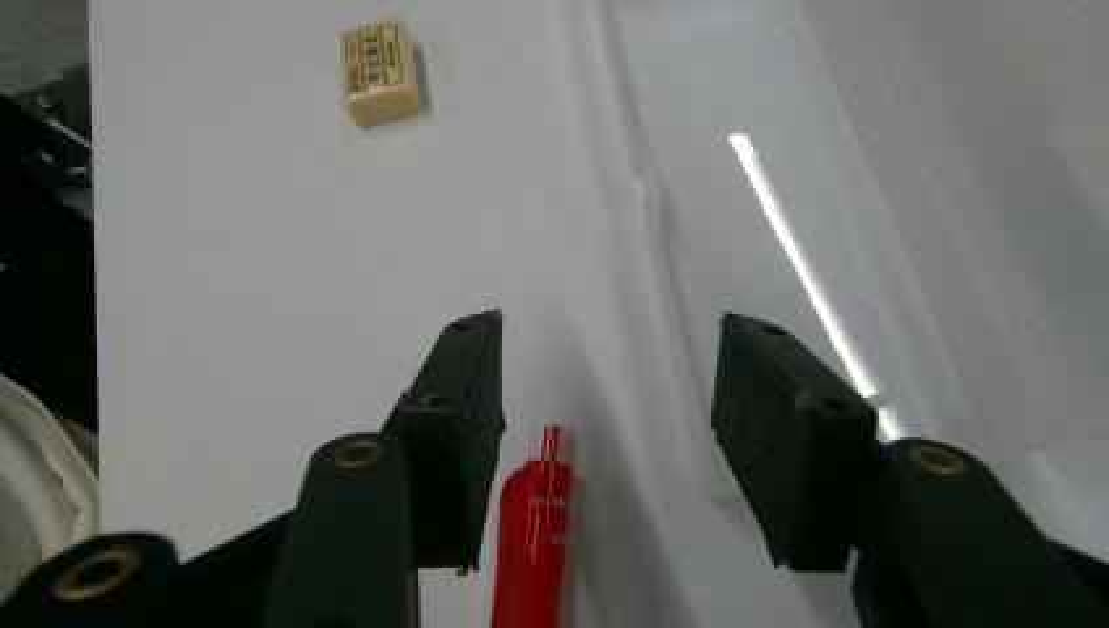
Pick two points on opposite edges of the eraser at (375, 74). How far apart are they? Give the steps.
Physical size ~ 2.3 cm
Endpoints: (344, 81), (416, 65)
Size in the image = sqrt((416 - 344)**2 + (81 - 65)**2) = 74 px
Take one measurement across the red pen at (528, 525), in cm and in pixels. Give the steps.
Physical size ~ 1.5 cm
Endpoints: (501, 524), (566, 528)
Size in the image = sqrt((566 - 501)**2 + (528 - 524)**2) = 65 px
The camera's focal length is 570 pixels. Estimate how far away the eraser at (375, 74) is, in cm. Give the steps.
Distance = focal length * physical size / size in the image = 570 * 2.3 / 74 = 17.7 cm
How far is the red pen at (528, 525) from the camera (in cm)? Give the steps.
Distance = focal length * physical size / size in the image = 570 * 1.5 / 65 = 13.2 cm
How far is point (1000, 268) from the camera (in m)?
0.147
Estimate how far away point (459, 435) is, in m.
0.071
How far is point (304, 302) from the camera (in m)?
0.167
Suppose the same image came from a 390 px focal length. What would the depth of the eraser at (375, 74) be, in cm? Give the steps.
Distance = focal length * physical size / size in the image = 390 * 2.3 / 74 = 12.1 cm
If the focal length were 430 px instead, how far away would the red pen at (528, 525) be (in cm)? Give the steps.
Distance = focal length * physical size / size in the image = 430 * 1.5 / 65 = 9.9 cm
